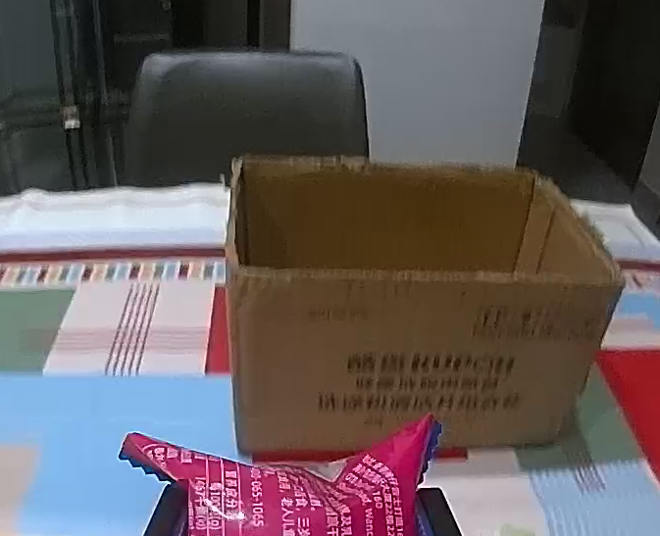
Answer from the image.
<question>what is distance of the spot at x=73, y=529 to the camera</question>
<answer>32 cm</answer>
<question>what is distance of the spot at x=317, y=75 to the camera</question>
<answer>93 cm</answer>
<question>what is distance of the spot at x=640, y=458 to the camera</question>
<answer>40 cm</answer>
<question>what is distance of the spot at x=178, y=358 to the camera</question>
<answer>47 cm</answer>
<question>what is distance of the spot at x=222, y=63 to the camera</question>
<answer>92 cm</answer>
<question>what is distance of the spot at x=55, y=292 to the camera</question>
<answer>54 cm</answer>
